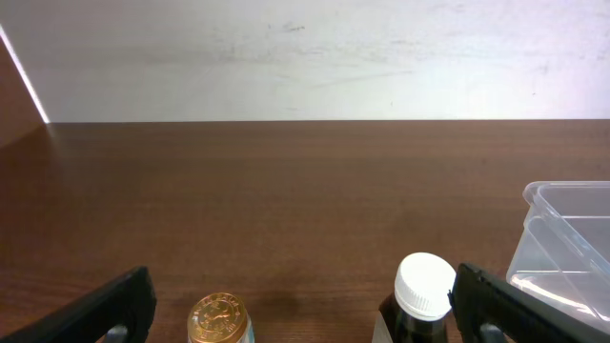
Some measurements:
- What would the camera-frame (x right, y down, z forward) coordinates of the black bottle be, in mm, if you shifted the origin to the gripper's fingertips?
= (56, 37, 62)
